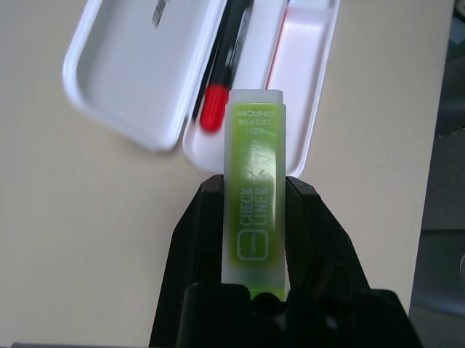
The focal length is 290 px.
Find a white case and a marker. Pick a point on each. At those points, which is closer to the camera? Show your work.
White case: at (133, 72), depth ~ 16.9 cm
Marker: at (236, 25), depth ~ 22.0 cm
Compare the depths: 16.9 < 22.0
Answer: white case
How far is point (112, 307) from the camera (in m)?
0.197
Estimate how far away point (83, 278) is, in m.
0.204
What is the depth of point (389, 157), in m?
0.196
